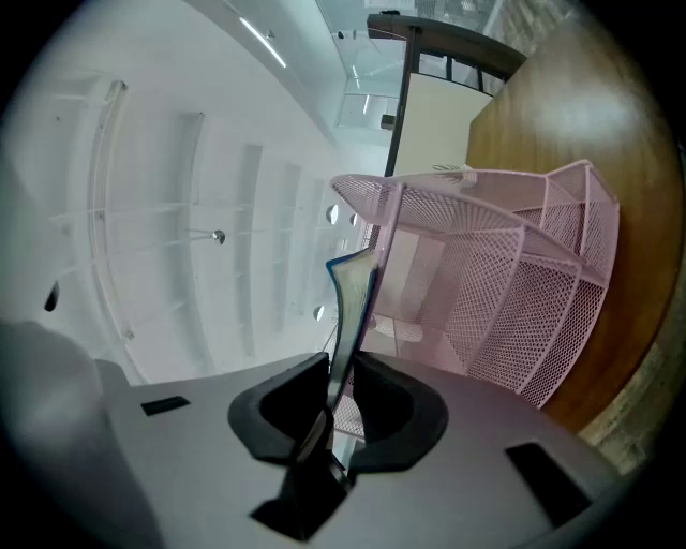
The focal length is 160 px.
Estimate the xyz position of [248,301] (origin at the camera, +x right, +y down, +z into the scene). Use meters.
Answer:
(-2.169, 0.699, 3.438)

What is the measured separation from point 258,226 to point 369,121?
3.17 metres

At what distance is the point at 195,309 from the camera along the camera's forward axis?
2.14 meters

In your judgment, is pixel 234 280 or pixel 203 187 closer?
pixel 203 187

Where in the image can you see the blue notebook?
(351, 288)

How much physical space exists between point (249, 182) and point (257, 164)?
1.375 ft

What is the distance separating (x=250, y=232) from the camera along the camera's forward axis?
2989 millimetres

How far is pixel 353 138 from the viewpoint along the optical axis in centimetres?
254.5

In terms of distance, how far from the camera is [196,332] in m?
2.21

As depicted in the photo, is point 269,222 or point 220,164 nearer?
point 220,164

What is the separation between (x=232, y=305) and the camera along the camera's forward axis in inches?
117.91

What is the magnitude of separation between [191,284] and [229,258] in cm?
88.5

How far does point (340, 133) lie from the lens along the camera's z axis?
256.7 centimetres

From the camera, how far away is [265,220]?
3299mm

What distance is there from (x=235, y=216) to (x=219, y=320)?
205.8cm

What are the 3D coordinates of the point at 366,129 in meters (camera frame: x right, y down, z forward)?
(0.463, -2.670, 2.433)

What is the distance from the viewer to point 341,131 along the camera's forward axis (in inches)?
100.47
